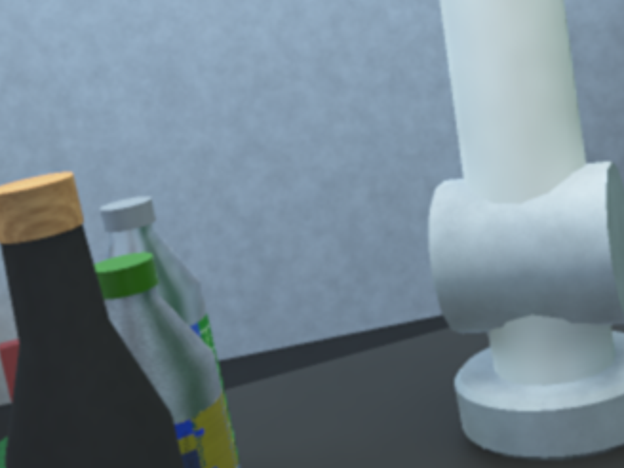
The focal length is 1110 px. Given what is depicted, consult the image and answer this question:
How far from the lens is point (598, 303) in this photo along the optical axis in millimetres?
607

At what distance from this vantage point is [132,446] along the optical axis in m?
0.38

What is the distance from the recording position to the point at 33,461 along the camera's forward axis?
0.38 metres

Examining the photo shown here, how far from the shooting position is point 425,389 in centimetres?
76.4

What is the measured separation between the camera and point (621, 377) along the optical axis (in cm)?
62.7

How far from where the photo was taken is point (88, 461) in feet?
1.22

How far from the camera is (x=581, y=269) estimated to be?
1.967 feet

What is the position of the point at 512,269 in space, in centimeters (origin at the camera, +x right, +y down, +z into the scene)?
(11.0, 1.9, 61.4)

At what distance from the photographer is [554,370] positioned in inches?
24.95

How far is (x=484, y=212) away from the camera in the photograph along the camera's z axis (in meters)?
0.63
